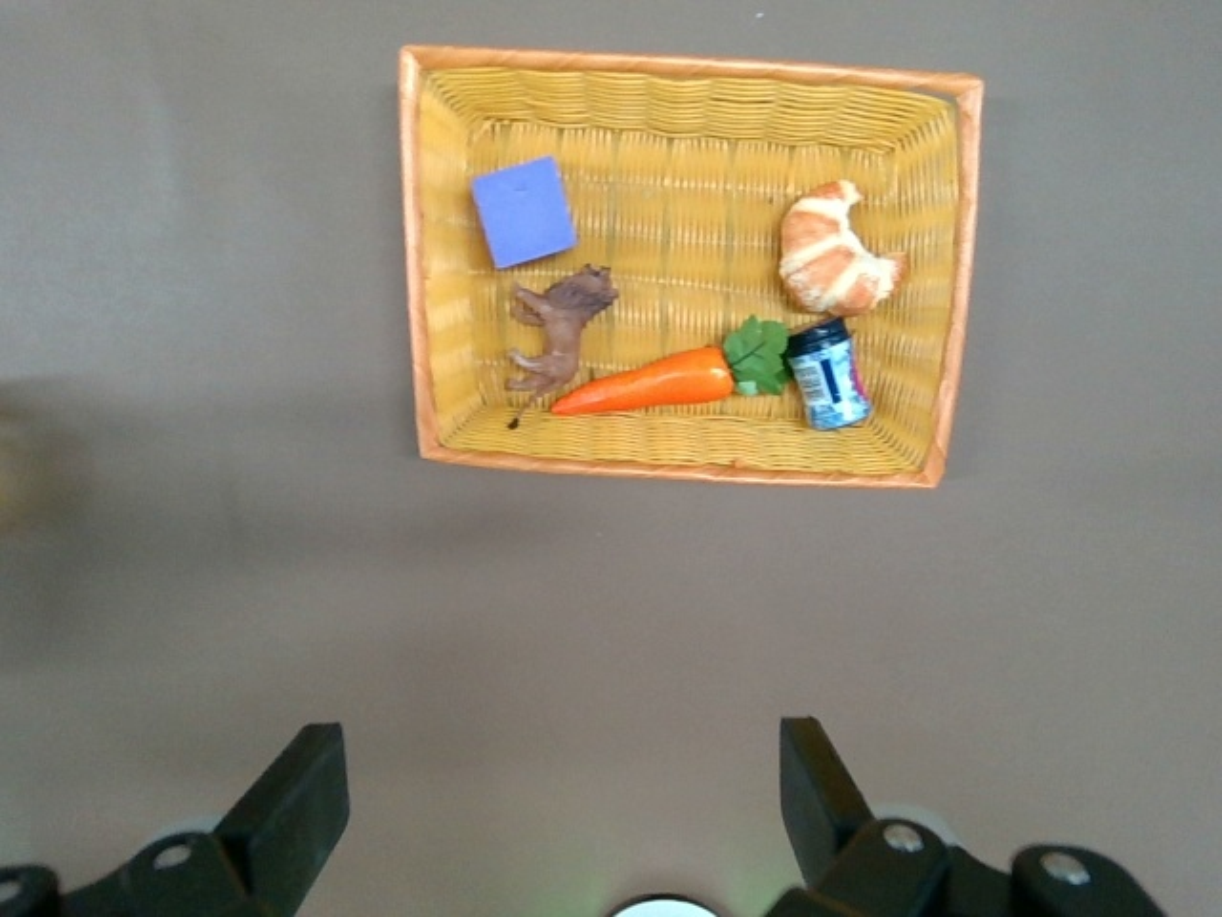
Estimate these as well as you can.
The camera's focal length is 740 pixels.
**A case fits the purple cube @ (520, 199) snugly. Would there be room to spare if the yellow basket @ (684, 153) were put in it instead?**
No

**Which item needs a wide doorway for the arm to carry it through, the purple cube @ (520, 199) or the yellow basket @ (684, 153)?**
The yellow basket

